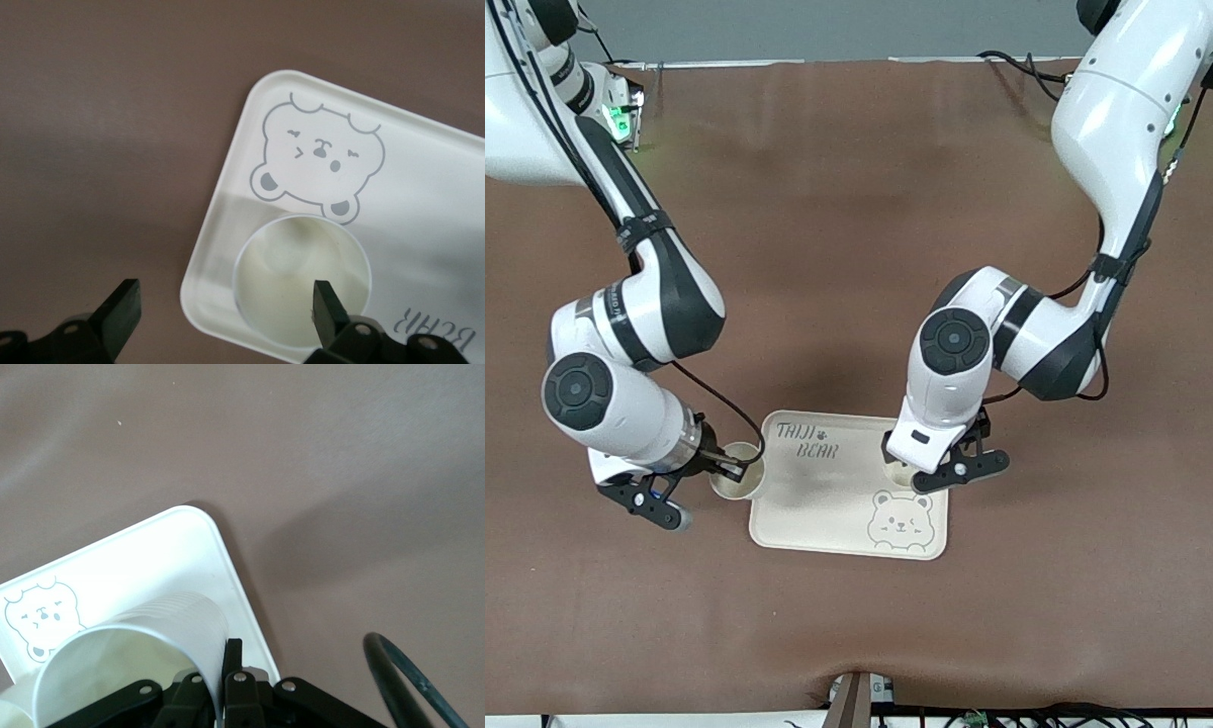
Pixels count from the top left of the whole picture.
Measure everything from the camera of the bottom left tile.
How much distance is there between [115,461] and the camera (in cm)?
28.4

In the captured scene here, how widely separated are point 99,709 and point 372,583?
0.773 feet

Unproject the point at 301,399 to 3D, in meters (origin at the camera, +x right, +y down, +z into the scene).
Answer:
(0.048, -0.125, 0.246)

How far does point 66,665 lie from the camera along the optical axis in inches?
5.27

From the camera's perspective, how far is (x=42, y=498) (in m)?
0.306

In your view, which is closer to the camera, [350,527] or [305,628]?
[350,527]

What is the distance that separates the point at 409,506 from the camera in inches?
9.73

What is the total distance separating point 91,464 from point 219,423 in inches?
5.33

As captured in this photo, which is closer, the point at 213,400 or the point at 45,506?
the point at 213,400

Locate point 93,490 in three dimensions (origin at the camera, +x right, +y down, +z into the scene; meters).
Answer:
(-0.152, -0.057, 0.294)

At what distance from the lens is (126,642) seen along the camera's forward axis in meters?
0.177

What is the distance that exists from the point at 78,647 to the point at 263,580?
17.4 cm

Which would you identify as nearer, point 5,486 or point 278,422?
point 278,422

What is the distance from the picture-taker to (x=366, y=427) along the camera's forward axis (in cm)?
24.1

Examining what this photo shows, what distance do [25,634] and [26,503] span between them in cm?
15.6

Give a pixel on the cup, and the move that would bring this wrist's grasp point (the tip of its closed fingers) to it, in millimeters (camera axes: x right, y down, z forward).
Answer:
[129, 659], offset (-59, 9, 14)

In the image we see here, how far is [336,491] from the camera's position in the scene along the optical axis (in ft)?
0.837

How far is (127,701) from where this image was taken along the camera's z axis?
10.2 centimetres
